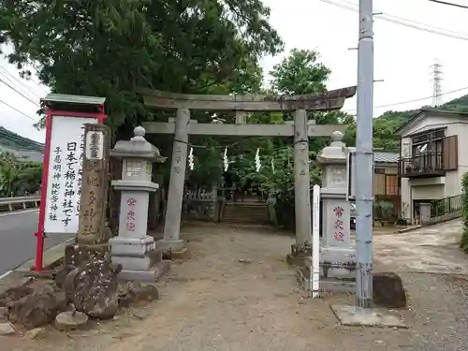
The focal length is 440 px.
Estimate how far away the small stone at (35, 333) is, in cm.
515.2
